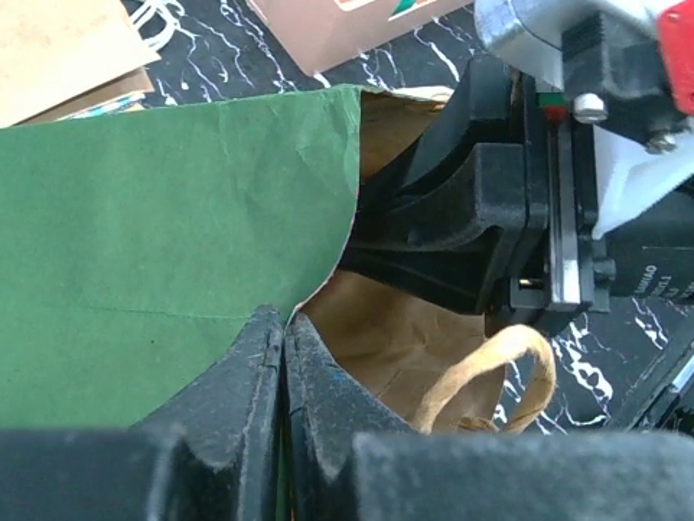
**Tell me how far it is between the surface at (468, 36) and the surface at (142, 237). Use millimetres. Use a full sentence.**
The distance of the surface at (468, 36) from the surface at (142, 237) is about 597 mm.

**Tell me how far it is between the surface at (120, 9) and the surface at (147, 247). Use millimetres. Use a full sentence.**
The distance of the surface at (120, 9) from the surface at (147, 247) is about 364 mm.

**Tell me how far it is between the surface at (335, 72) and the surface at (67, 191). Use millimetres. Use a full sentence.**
The distance of the surface at (335, 72) from the surface at (67, 191) is about 450 mm.

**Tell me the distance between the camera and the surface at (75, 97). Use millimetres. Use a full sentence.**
Along the camera's viewing axis, the surface at (75, 97) is 427 mm out.

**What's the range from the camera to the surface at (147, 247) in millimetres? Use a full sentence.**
The camera's distance to the surface at (147, 247) comes out to 155 mm.

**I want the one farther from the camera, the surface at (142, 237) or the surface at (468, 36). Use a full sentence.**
Comparing the surface at (142, 237) with the surface at (468, 36), the object at greater depth is the surface at (468, 36).

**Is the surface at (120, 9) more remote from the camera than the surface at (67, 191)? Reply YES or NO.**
YES

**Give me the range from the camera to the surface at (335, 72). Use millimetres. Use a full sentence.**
In this image, the depth of the surface at (335, 72) is roughly 585 mm.

